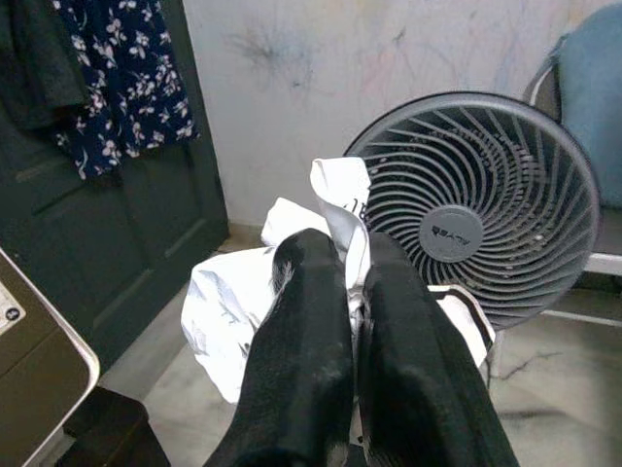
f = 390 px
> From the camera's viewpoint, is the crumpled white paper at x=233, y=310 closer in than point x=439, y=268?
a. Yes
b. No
a
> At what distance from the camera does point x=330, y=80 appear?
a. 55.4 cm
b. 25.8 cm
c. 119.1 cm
c
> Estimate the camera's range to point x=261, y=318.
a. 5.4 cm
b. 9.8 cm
b
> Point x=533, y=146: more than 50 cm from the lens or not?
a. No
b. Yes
a
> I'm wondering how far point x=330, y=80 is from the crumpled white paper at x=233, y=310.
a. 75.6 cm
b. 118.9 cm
b
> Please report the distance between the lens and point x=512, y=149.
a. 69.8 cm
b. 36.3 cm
b
